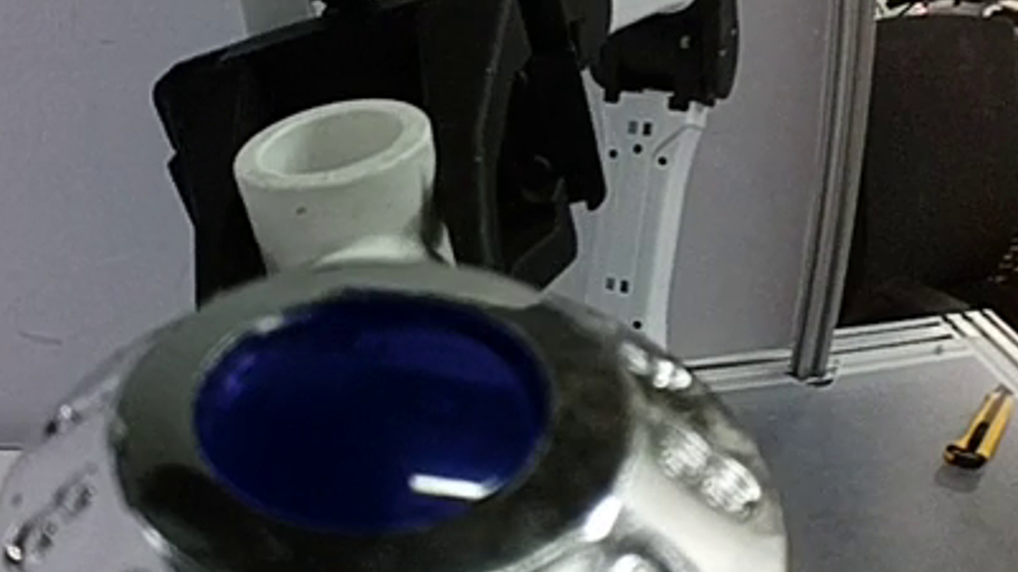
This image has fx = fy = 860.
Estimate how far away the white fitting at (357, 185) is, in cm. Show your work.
Actual size ≈ 3.0 cm
Edge pixels: (243, 201), (434, 175)
Size in the image = √((434 − 243)² + (201 − 175)²) = 193 px
Distance from the camera = focal length × actual size / size in the image = 860 × 3.0 / 193 = 13.4 cm
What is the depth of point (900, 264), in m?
1.29
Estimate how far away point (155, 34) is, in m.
0.67
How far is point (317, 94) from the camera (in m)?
0.19
